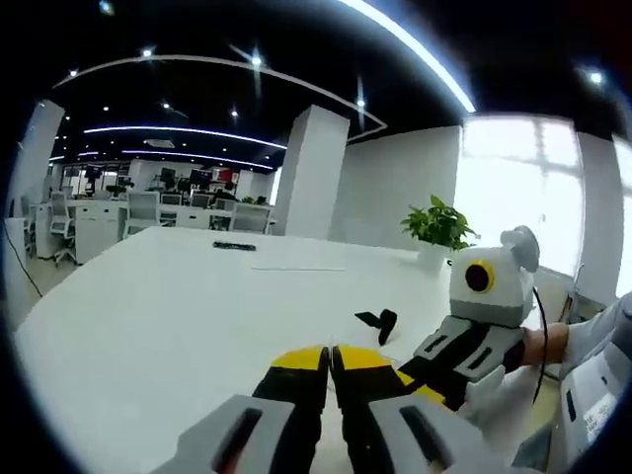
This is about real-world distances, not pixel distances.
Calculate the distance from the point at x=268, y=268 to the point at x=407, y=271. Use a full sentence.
The vector from the point at x=268, y=268 to the point at x=407, y=271 has a length of 21.4in.
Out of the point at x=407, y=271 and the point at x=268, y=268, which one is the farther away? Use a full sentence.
Measured from the camera, the farther of the point at x=407, y=271 and the point at x=268, y=268 is the point at x=407, y=271.
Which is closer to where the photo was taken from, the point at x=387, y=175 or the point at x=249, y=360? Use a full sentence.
Of the point at x=387, y=175 and the point at x=249, y=360, the lower depth value goes to the point at x=249, y=360.
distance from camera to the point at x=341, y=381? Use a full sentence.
Seen from the camera, the point at x=341, y=381 lies at a depth of 2.7in.
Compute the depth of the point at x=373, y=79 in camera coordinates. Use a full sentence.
From the viewpoint of this photo, the point at x=373, y=79 is 78.5in away.
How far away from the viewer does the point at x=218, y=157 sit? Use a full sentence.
The distance between the camera and the point at x=218, y=157 comes out to 198.8in.
